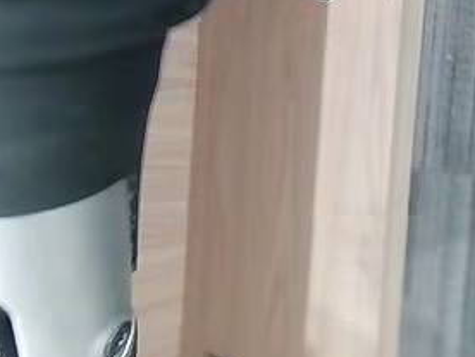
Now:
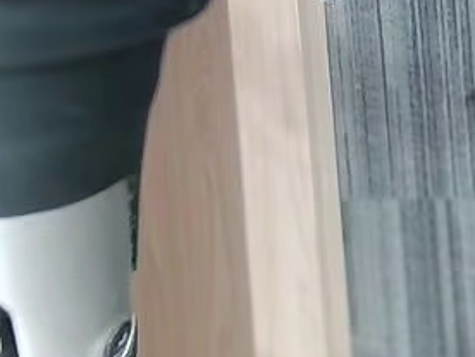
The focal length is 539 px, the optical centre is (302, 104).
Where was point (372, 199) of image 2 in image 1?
[446, 172]
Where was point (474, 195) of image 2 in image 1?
out of view
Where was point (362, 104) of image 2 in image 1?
[450, 75]
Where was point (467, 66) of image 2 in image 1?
out of view
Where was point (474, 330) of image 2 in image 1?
out of view
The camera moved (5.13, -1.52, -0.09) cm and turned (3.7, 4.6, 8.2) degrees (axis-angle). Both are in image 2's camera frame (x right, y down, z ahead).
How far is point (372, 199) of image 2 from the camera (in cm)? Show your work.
In image 1: (446, 172)
Lens distortion: small
Corrected for the turn = (446, 172) rotated by (-3.7, -4.6, -8.2) degrees = (412, 188)
Disparity in x = 412 − 372 = 40 px
Pixels from centre = 412 − 302 = 110 px
Depth = (focal length × move right − pixels from centre × move ahead) ÷ disparity = (539 × 5.13 − 110 × (-0.09)) ÷ 40 = (2765.07 − (-9.9)) ÷ 40 = 2774.97 ÷ 40 = 69.4 cm
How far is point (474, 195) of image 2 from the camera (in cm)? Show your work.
In image 1: out of view, so can't triangulate
Estimated depth ≈ 63.8 cm
